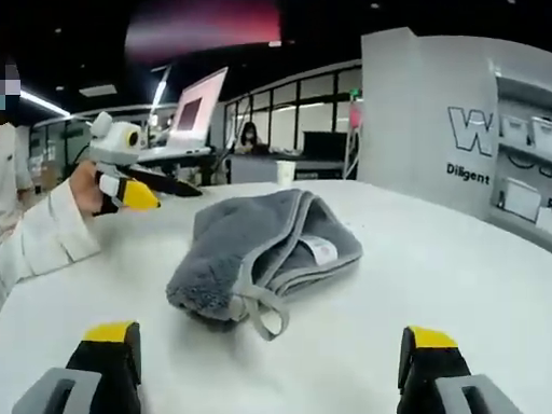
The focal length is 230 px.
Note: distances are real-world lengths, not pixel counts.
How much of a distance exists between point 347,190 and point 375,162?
206.2 cm

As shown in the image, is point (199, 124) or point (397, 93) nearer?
point (199, 124)

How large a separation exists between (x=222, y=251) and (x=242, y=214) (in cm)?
7.2

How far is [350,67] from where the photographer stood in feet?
10.565

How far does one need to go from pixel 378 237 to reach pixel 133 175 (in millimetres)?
434

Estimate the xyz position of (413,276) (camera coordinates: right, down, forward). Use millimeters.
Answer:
(189, 90, 261)

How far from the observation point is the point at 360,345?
0.508 feet

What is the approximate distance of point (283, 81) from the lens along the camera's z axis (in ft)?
14.278

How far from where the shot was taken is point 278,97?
191.91 inches

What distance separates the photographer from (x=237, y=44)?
51.0 cm

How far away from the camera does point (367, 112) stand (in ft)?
8.334

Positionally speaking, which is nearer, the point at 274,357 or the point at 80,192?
the point at 274,357

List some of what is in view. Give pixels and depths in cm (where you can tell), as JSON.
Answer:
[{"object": "white label", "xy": [319, 249], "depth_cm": 22.9}, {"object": "towel", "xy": [251, 242]}]

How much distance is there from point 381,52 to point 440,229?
275.4 cm

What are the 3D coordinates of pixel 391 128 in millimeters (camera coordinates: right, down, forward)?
(1377, -947, 2364)

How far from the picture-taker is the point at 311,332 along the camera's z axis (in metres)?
0.171

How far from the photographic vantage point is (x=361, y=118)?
2607mm

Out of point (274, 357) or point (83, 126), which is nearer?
point (274, 357)
